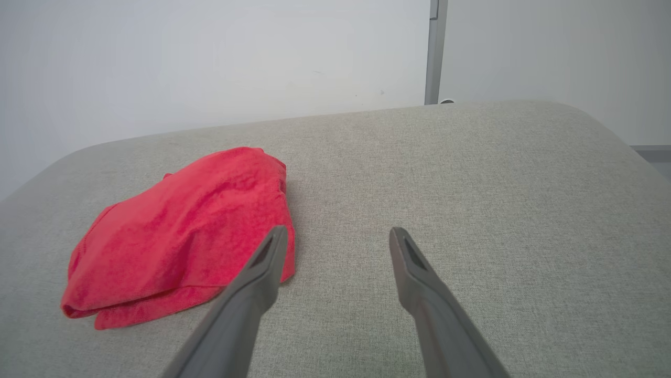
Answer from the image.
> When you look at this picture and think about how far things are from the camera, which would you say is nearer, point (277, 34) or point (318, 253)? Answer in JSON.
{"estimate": "point (318, 253)"}
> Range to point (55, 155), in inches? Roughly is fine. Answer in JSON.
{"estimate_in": 35}
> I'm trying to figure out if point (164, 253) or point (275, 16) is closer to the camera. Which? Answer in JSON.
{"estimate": "point (164, 253)"}
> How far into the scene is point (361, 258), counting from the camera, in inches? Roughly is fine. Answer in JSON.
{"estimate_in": 9}
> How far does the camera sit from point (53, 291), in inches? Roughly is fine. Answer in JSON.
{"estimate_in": 11}
